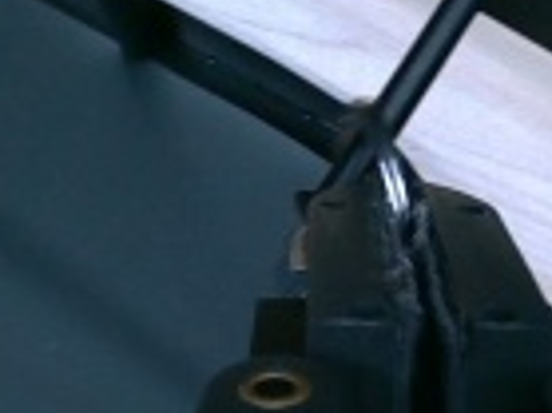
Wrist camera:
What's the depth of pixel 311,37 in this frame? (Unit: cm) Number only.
31.5
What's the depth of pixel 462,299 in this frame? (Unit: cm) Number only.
8.3
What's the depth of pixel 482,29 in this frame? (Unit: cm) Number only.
31.6
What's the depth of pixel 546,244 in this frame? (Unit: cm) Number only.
30.1
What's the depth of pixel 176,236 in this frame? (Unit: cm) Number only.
29.7
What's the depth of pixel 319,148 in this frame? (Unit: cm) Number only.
30.0
